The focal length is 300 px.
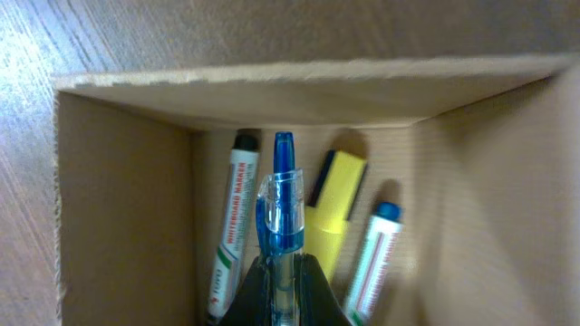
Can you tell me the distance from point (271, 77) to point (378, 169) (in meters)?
0.114

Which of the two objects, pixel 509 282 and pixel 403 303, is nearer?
pixel 509 282

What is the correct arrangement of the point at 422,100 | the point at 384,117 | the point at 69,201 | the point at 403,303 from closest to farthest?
1. the point at 69,201
2. the point at 422,100
3. the point at 384,117
4. the point at 403,303

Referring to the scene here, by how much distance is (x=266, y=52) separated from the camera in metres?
0.175

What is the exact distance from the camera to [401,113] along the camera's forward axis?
0.428 ft

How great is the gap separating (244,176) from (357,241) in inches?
3.00

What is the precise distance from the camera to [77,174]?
84mm

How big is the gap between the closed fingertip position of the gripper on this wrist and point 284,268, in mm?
12

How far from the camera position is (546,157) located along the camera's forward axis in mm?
82

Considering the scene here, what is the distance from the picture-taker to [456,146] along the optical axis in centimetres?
12.6

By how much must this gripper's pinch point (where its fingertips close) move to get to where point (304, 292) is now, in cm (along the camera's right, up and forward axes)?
(0.4, 0.4, -2.5)

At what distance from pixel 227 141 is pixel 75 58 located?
109 mm

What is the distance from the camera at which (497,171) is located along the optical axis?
10.2 centimetres

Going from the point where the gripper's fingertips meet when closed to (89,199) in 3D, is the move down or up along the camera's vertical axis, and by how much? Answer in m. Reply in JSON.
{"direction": "up", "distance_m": 0.023}

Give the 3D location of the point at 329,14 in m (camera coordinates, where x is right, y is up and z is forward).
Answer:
(0.025, 0.087, 0.173)

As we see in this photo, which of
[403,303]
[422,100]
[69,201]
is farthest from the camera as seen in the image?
[403,303]

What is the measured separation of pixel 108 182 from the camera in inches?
3.87

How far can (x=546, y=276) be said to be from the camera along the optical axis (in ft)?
0.279

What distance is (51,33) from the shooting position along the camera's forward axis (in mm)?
181

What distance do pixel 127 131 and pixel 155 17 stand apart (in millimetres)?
104

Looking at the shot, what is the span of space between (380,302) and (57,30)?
25.7 centimetres

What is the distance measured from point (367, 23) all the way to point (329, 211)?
4.39 inches

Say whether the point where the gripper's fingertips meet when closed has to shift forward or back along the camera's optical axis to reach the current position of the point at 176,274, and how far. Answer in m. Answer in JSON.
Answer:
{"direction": "forward", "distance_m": 0.054}

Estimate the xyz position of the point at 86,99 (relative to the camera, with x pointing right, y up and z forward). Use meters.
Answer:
(-0.061, 0.019, 0.088)

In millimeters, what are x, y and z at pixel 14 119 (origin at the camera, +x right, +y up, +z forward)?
(-171, 26, 182)

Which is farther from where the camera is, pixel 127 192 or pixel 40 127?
pixel 40 127

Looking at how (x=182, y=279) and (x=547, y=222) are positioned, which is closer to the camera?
(x=547, y=222)
